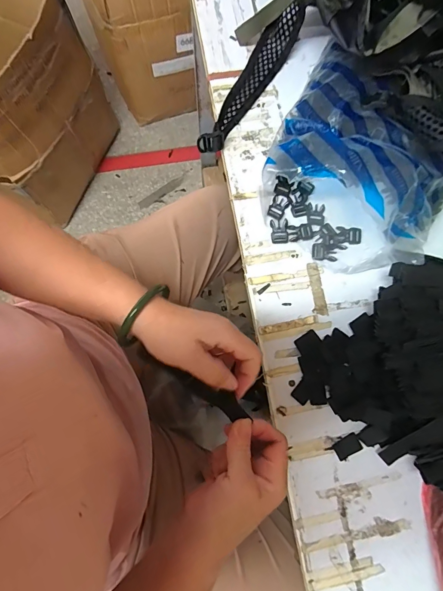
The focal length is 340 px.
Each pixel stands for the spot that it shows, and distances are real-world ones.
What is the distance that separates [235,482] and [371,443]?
0.194 metres

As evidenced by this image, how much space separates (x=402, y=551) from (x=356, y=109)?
50.6 cm

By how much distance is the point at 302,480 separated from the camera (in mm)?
387

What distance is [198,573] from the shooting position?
27.4cm

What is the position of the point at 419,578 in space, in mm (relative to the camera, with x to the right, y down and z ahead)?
(215, 306, 367)

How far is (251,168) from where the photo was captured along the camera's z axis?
462 mm

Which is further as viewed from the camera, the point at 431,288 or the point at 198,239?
the point at 198,239

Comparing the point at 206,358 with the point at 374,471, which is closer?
the point at 206,358

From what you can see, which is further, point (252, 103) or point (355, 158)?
point (252, 103)

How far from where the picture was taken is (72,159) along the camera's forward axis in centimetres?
100.0

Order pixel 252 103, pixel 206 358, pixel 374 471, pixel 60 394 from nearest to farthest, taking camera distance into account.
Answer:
pixel 60 394 < pixel 206 358 < pixel 374 471 < pixel 252 103

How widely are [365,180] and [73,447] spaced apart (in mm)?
364

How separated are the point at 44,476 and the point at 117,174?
46.96 inches

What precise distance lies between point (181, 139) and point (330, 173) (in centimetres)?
106.7

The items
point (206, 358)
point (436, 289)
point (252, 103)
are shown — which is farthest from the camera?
point (252, 103)

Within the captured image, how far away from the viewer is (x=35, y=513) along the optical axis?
0.676 ft

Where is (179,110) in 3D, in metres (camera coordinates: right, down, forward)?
(-0.152, -0.677, 1.245)

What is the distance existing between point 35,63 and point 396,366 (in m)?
0.954

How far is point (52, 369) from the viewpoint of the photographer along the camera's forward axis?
0.249m

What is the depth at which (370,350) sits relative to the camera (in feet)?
1.302

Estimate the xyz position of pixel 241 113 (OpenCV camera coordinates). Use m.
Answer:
(0.028, -0.253, 0.472)

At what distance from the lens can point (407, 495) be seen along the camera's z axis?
0.385 m

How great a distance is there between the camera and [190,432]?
586mm
